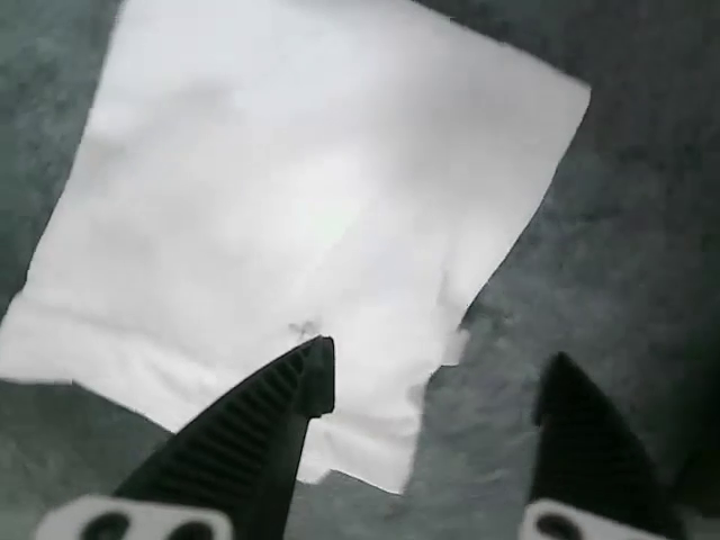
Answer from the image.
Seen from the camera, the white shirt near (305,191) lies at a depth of 7.5 in.
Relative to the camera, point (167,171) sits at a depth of 7.5 in.
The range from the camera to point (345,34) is 6.8 in.
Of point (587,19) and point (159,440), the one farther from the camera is point (159,440).
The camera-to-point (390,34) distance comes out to 6.8 in.
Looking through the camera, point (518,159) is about 7.2 in away.
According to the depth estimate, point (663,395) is 8.2 in from the camera.
